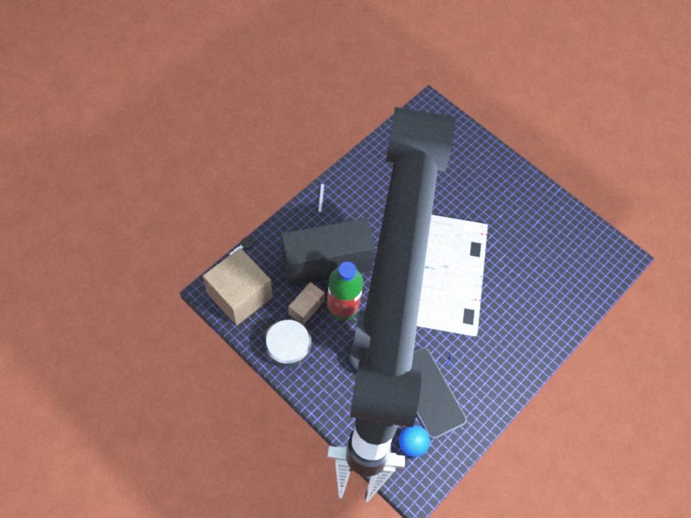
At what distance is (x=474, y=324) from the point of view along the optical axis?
1.418 m

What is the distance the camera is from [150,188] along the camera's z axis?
2.442m

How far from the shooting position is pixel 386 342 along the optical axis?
78.5 centimetres

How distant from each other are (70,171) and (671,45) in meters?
2.205

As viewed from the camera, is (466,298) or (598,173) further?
(598,173)

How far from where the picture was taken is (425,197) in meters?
0.805

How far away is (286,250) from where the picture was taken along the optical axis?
137.3cm

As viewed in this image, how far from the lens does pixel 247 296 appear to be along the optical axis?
1.343m

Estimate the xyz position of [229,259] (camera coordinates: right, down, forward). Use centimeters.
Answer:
(-20.9, 0.1, 137.4)

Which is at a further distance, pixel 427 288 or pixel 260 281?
pixel 427 288

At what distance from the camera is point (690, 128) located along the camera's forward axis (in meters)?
2.663

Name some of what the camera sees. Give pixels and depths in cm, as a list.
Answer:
- can (287,343): 135.8 cm

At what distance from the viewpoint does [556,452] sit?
2.129m

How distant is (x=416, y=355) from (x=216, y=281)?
1.271 ft

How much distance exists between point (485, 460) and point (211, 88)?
1530 millimetres

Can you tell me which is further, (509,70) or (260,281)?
(509,70)

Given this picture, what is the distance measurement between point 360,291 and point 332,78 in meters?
1.519

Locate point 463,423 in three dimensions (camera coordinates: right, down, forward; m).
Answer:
(0.208, 0.290, 1.337)
